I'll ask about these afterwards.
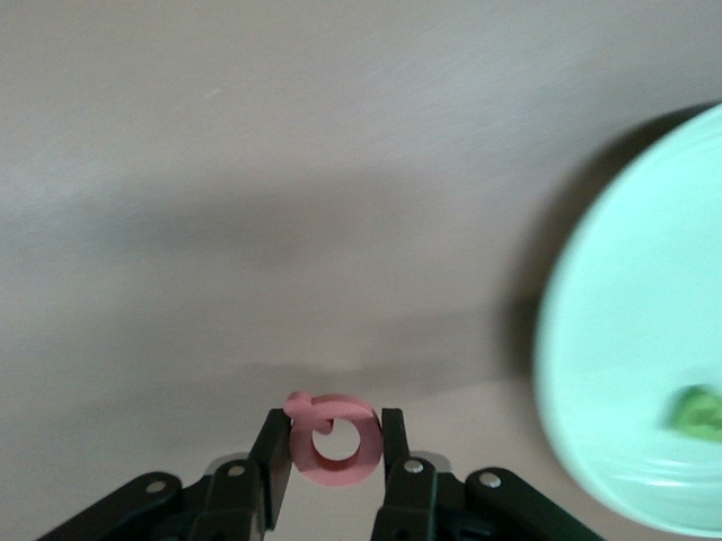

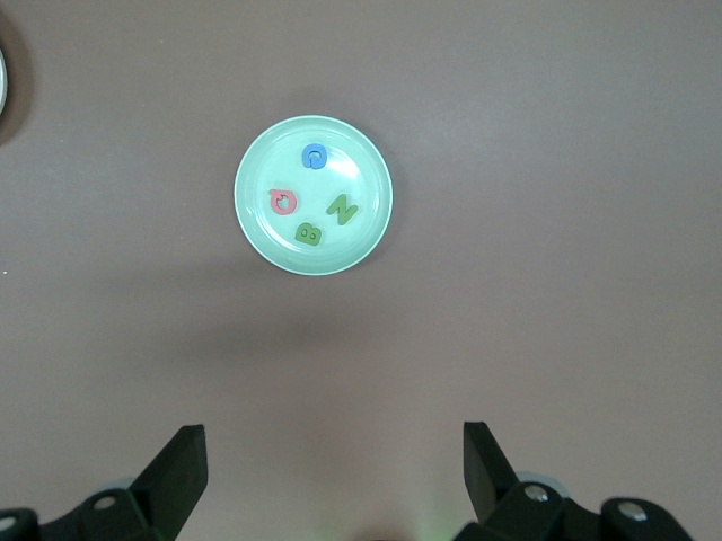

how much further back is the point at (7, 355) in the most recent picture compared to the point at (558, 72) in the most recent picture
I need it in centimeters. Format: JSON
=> {"value_cm": 8.4}
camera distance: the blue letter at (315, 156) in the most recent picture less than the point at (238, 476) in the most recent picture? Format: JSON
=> {"value": true}
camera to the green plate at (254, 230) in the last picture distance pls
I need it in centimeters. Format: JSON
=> {"value_cm": 56.1}
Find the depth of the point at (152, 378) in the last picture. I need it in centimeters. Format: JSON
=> {"value_cm": 62.2}
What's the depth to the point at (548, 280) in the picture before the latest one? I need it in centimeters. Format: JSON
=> {"value_cm": 19.4}
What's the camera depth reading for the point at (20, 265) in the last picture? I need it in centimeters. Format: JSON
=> {"value_cm": 59.5}
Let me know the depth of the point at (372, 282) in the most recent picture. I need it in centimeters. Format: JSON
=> {"value_cm": 59.0}
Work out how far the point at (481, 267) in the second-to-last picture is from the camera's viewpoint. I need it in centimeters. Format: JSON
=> {"value_cm": 19.2}
